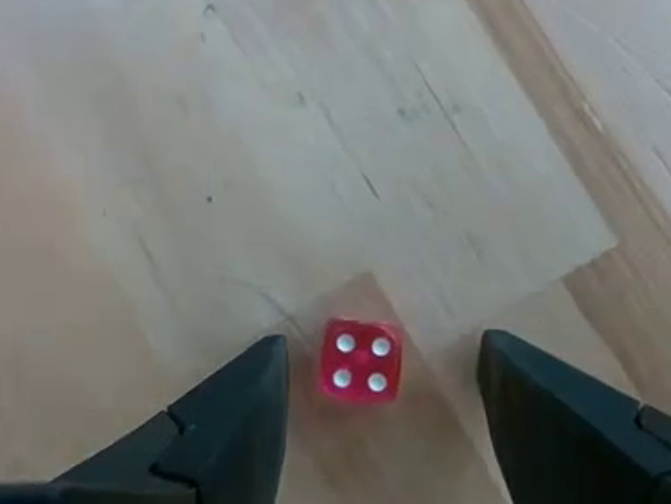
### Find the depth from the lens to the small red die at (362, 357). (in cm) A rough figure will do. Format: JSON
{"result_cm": 11}

